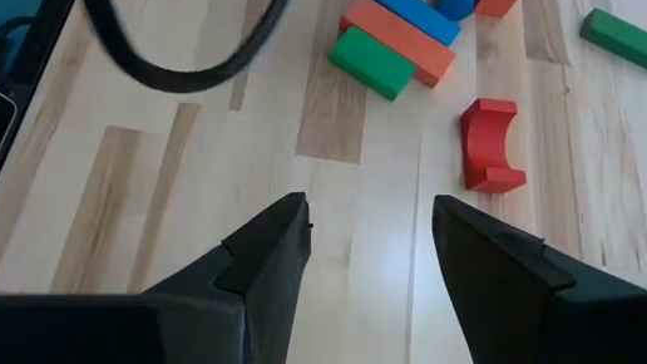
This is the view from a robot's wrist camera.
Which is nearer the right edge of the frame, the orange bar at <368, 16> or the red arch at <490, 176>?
the red arch
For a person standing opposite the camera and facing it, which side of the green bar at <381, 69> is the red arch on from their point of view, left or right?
left
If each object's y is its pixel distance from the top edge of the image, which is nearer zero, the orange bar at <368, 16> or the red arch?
the orange bar
